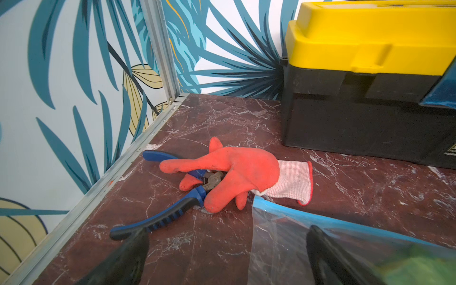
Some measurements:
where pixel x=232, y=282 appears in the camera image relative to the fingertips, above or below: Below.
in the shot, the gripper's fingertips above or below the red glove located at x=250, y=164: Below.
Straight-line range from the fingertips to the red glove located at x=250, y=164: 5 inches.
